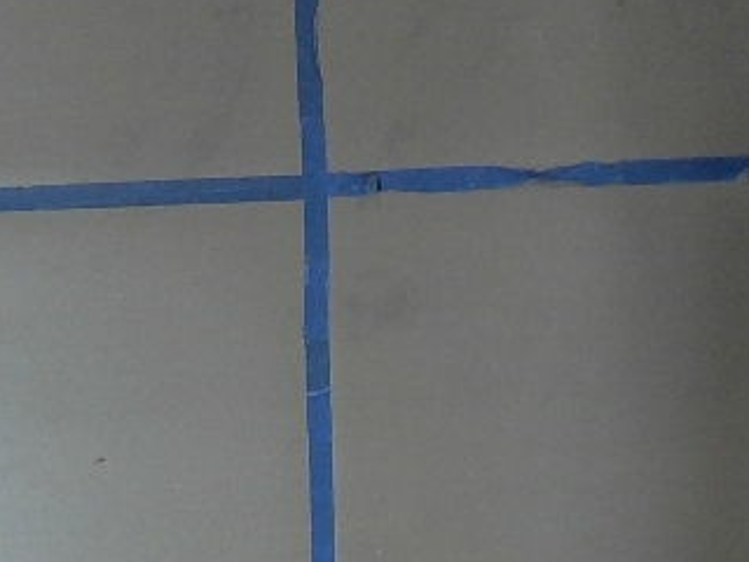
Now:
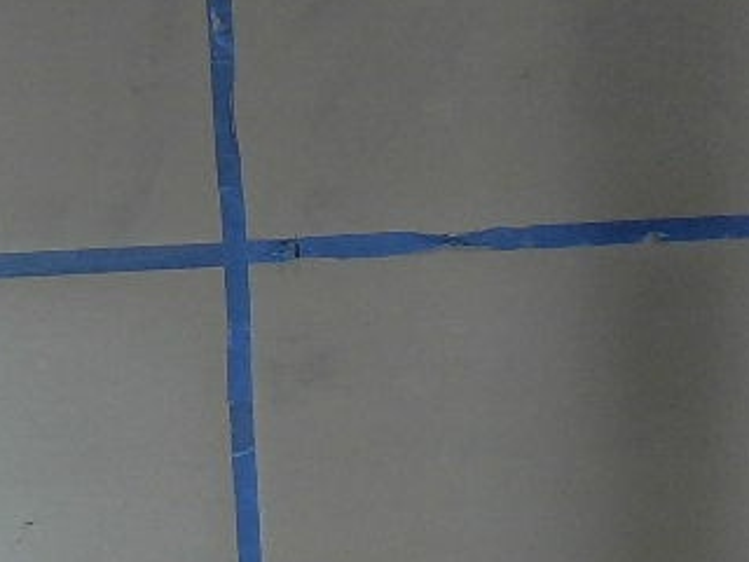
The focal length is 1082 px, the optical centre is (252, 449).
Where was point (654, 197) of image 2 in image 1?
out of view
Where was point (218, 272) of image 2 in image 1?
[297, 206]
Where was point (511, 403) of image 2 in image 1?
[595, 346]
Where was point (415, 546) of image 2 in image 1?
[491, 491]
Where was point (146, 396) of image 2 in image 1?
[221, 333]
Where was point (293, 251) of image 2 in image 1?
[375, 185]
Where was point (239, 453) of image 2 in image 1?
[314, 392]
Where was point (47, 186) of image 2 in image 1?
[125, 115]
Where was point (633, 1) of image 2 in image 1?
out of view
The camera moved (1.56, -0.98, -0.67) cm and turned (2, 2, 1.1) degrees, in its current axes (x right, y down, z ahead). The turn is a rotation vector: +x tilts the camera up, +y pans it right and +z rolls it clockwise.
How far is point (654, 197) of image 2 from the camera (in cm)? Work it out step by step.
Match in image 1: out of view, so can't triangulate
Estimated depth ≈ 46.1 cm
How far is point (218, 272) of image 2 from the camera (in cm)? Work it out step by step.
Match in image 1: (297, 206)
Lens distortion: small
Corrected for the turn = (297, 206) rotated by (-2, -2, -1.1) degrees = (255, 245)
Disparity in x = 255 - 218 = 37 px
Pixels from centre = 255 - 252 = 3 px
Depth = (focal length * move right - pixels from centre * move ahead) / disparity = (1082 * 1.56 - 3 * (-0.67)) / 37 = (1687.92 - (-2.01)) / 37 = 1689.93 / 37 = 45.7 cm
